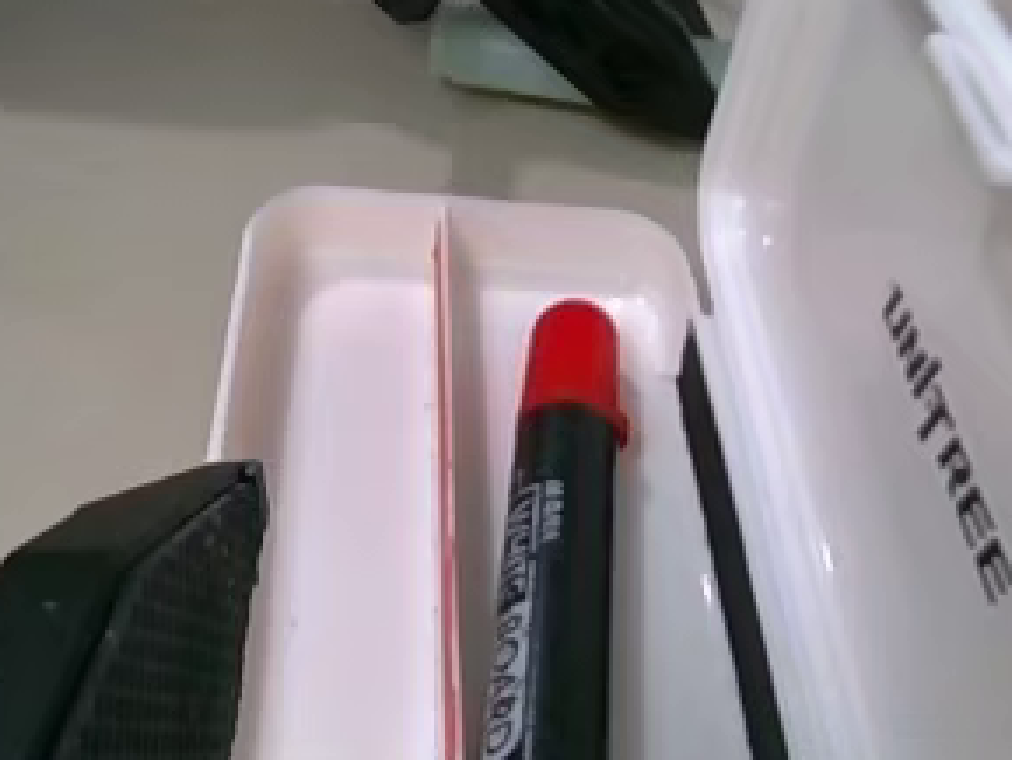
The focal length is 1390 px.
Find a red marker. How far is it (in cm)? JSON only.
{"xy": [544, 751], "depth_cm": 18.4}
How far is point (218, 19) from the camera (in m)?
0.340
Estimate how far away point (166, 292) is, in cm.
26.5
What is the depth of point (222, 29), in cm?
33.6
